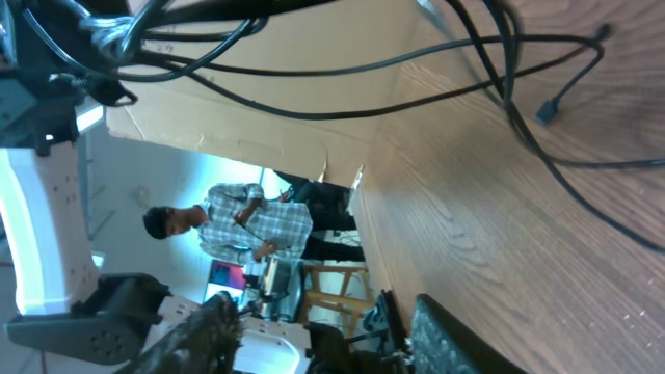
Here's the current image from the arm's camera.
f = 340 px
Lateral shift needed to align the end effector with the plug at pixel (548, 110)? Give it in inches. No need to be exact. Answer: 9 in right
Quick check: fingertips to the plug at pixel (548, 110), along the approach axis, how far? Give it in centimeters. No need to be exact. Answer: 28 cm
